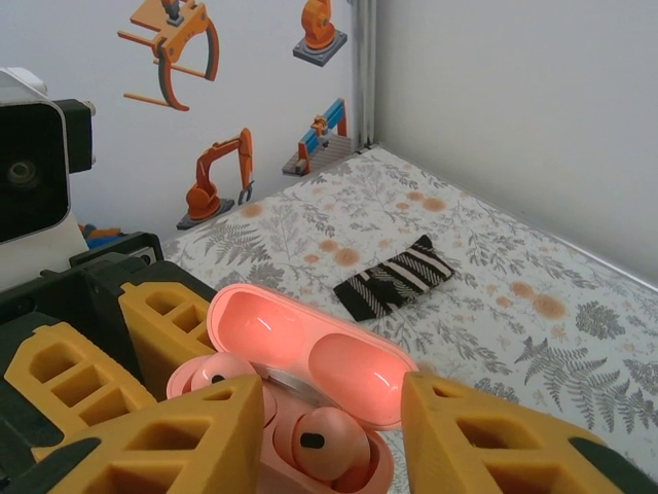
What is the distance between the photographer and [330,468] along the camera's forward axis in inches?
3.46

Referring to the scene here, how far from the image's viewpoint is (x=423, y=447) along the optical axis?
7.5 centimetres

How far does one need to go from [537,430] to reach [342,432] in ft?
0.133

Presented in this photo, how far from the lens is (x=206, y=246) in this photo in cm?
68.3

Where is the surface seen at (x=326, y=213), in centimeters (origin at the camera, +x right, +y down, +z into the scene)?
(-0.7, -5.9, 73.0)

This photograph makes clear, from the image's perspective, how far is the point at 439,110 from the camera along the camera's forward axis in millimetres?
795

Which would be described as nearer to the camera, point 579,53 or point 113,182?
point 579,53

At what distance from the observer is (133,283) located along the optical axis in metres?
0.137

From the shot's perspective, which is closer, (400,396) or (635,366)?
(400,396)

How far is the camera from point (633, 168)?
55.9cm

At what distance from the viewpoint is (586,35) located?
1.756ft

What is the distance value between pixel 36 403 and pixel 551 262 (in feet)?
2.127

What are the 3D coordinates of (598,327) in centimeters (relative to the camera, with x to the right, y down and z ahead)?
(34.5, 10.5, 51.5)

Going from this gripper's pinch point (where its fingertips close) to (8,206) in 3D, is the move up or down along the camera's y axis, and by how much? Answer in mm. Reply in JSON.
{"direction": "up", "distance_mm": 45}

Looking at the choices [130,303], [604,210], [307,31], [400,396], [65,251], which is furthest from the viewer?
[307,31]

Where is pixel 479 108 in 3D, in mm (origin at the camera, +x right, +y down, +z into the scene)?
(266, -245, 718)

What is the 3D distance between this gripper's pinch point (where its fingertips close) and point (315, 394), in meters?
0.009

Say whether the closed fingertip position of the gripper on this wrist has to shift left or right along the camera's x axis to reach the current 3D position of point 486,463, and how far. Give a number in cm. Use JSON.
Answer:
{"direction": "right", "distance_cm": 2.2}

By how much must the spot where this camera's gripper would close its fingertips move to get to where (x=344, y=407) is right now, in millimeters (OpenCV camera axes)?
(3, 5, 6)

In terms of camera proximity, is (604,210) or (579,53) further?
(604,210)

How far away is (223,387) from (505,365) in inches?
18.82

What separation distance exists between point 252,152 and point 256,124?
57mm

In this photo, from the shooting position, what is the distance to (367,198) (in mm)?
757

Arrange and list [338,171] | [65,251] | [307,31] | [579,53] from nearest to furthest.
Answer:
[65,251] < [579,53] < [307,31] < [338,171]

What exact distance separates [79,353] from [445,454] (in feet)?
0.319

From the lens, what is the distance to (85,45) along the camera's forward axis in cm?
54.9

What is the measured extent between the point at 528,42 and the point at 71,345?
27.40 inches
